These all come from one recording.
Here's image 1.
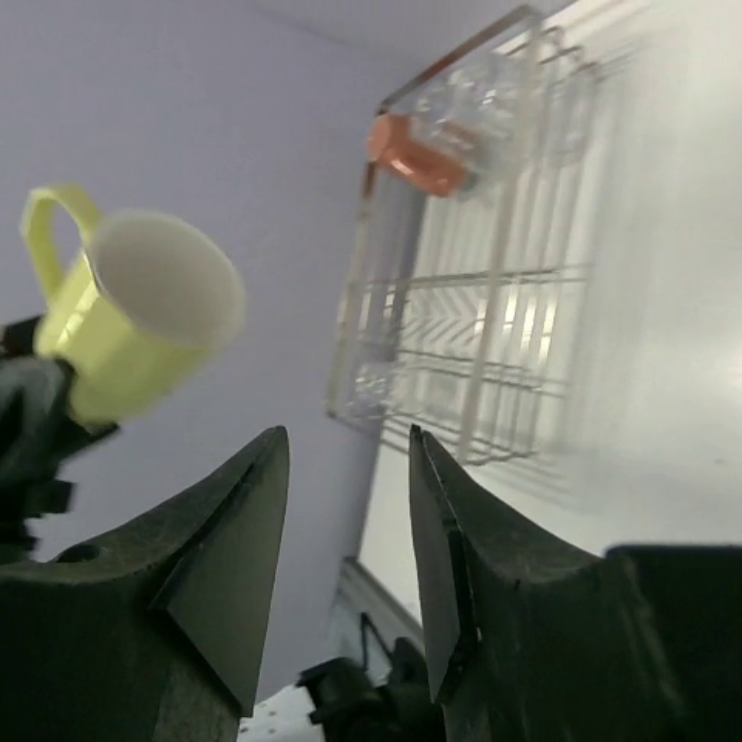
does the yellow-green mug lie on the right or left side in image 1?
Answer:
left
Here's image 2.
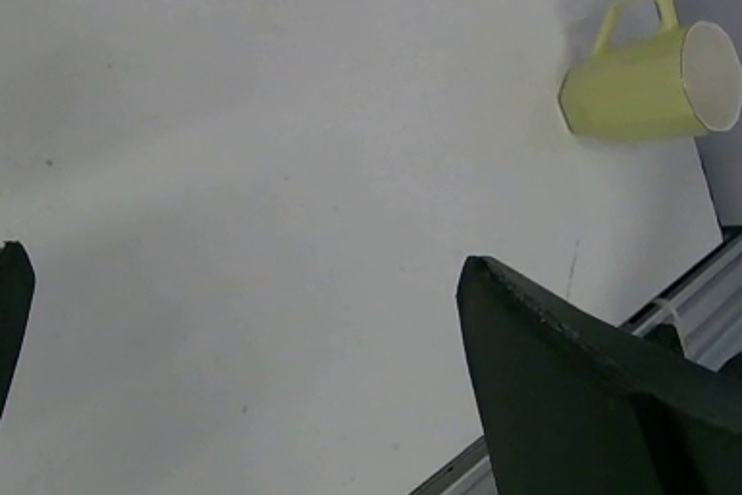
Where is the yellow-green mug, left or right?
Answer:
right
